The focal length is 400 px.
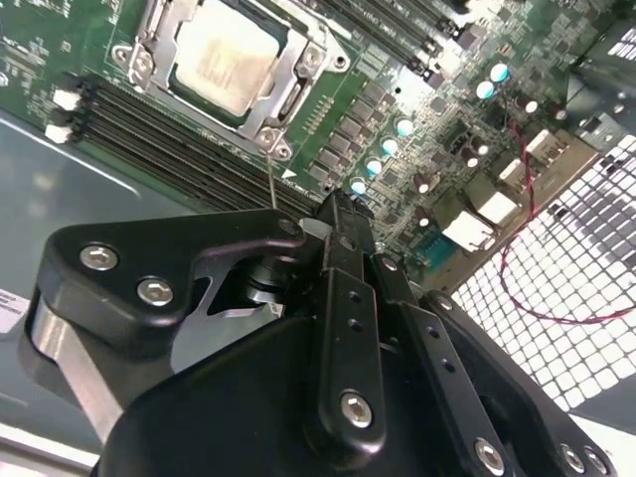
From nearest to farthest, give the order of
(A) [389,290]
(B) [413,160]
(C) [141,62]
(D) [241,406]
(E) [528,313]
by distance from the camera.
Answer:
(D) [241,406], (A) [389,290], (E) [528,313], (C) [141,62], (B) [413,160]

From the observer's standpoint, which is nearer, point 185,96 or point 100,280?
point 100,280

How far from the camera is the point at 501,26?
17.9cm

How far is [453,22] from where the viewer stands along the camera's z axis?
0.176m

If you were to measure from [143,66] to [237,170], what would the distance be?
0.069 meters

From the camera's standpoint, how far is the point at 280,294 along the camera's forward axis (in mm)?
111

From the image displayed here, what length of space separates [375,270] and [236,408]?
0.066 metres

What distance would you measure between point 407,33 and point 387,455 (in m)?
0.178

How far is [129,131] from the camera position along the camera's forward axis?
0.704 ft

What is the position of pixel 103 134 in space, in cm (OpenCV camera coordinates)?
(-11.7, -5.6, 21.5)

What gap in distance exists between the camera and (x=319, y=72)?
19.1cm

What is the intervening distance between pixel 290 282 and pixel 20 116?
7.99 inches

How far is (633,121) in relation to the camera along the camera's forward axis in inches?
6.49

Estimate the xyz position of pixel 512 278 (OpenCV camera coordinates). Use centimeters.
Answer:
(9.3, 2.0, 18.6)

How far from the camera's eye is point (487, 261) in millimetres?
208

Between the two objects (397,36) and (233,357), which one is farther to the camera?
(397,36)

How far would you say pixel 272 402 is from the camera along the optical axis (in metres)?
0.065

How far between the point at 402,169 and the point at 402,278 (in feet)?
0.378

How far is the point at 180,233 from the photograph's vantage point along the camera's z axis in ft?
0.283

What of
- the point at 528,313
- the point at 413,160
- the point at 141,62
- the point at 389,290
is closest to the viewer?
the point at 389,290

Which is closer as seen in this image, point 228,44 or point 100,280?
point 100,280

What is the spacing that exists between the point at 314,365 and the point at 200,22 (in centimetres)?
17.1

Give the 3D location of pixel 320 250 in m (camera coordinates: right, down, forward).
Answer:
(0.001, 0.004, 0.118)
